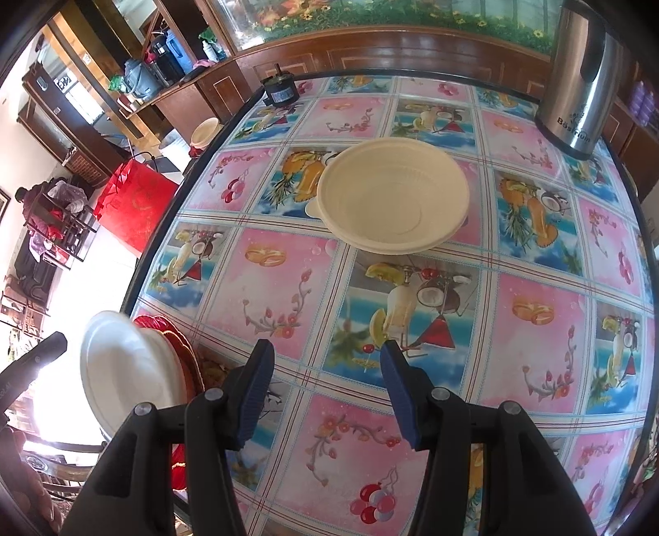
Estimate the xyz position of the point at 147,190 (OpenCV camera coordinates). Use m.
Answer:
(-0.467, -0.230, 0.512)

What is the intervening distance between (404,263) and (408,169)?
10.9 cm

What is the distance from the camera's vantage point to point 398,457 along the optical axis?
167mm

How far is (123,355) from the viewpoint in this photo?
193 mm

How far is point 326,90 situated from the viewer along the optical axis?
0.393 meters

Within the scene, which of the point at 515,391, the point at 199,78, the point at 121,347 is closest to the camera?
the point at 515,391

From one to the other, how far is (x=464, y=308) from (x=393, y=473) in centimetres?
15.7

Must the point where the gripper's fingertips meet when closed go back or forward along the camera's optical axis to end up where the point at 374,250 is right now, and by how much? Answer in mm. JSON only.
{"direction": "forward", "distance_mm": 63}

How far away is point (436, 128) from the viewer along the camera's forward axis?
290 millimetres

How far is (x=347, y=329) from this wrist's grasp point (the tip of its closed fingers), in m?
0.094

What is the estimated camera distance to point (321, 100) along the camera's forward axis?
1.242 feet

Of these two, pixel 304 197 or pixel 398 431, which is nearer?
pixel 398 431

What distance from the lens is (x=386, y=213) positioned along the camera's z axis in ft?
0.830

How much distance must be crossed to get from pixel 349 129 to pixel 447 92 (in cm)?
21.0

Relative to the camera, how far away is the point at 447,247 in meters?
0.224

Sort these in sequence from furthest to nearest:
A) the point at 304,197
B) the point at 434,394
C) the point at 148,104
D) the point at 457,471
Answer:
1. the point at 148,104
2. the point at 304,197
3. the point at 434,394
4. the point at 457,471

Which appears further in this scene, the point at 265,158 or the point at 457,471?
the point at 265,158

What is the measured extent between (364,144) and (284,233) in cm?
13.2

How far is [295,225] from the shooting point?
0.276 meters

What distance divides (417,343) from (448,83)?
18.38 inches

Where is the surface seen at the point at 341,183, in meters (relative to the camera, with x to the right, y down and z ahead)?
(0.015, -0.098, 0.246)

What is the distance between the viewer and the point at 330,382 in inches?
8.14

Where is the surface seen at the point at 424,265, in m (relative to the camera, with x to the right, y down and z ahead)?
(0.091, -0.012, 0.224)

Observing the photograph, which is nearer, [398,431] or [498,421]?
[498,421]

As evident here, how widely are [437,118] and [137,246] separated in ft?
2.414

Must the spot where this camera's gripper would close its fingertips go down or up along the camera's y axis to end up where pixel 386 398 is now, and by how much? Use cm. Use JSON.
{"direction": "down", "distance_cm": 6.2}

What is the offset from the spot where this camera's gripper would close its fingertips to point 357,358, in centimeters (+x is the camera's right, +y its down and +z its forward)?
(2.5, 3.1, 8.0)
